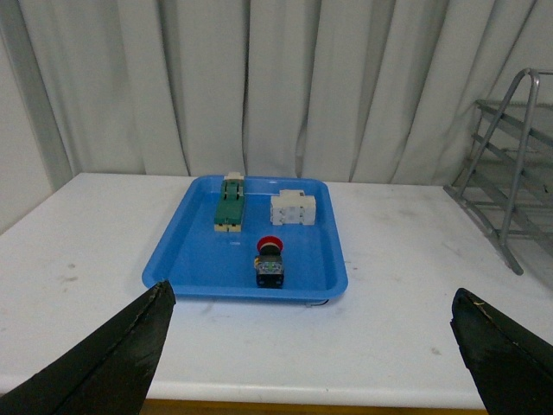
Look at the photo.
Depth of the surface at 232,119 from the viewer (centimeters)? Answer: roughly 65.9 cm
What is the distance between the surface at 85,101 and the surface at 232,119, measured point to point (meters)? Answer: roughly 0.279 m
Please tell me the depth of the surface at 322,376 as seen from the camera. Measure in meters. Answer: roughly 0.357 m
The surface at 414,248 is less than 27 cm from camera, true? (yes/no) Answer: no
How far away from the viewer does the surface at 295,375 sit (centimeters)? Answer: roughly 35.7 cm
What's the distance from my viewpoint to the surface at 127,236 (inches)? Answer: roughly 22.0 in
